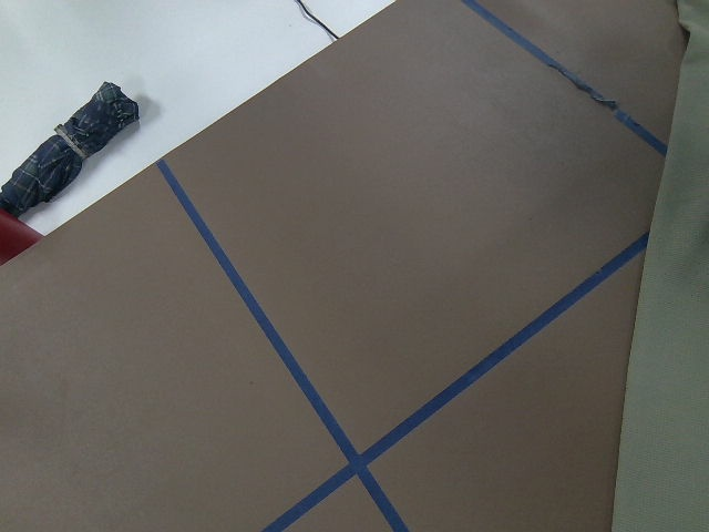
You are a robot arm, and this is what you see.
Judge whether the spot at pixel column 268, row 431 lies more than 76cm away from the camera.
No
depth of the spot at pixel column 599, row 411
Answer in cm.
41.0cm
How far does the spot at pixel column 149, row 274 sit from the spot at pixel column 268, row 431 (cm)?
21.1cm
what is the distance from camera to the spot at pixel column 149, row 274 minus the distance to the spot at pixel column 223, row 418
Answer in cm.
7.3cm
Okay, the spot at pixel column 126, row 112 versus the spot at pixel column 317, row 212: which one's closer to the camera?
The spot at pixel column 317, row 212
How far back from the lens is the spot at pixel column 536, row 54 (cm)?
55.7cm
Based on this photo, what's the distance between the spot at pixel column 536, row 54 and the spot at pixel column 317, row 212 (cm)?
29.4cm
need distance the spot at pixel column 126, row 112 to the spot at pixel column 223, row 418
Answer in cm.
49.5cm
